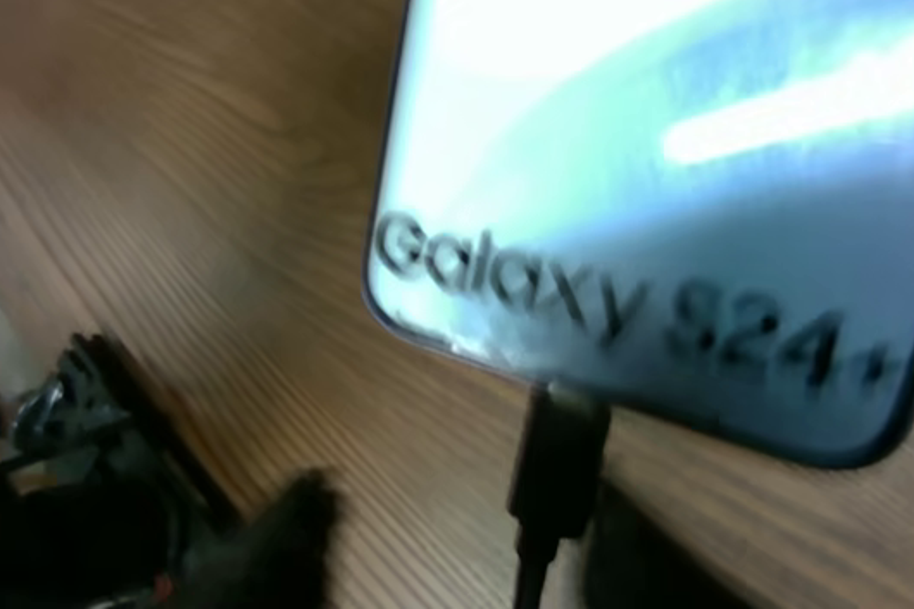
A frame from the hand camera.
Aiming the tool tip at the phone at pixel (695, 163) without moving forward requires 28 mm right and 58 mm up.
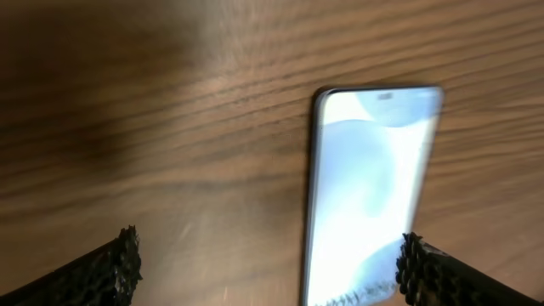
Aiming the tool tip at the phone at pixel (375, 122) without moving forward requires 53 mm right and 24 mm up.
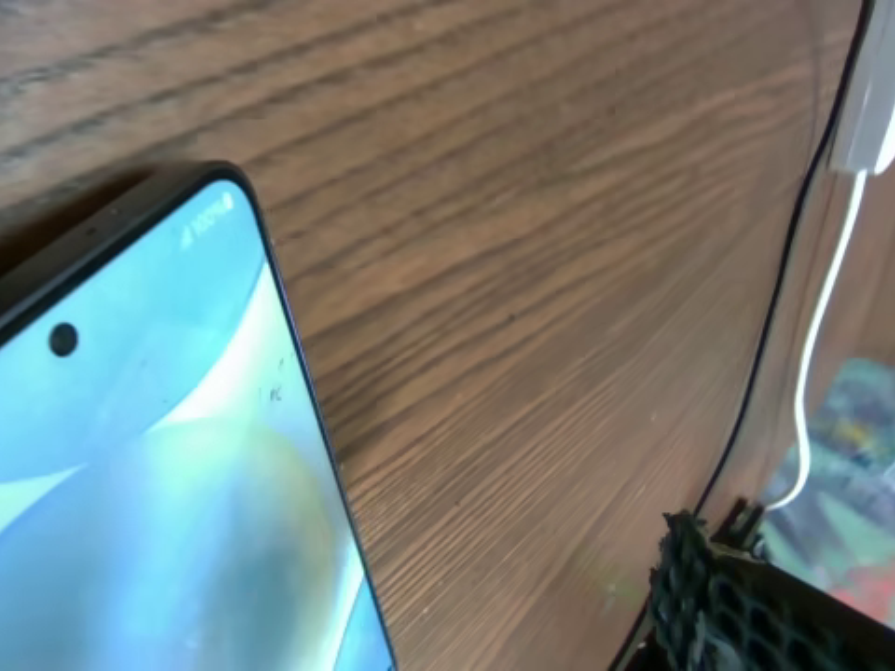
Aiming the tool tip at the phone without moving forward requires 38 mm left and 18 mm up.
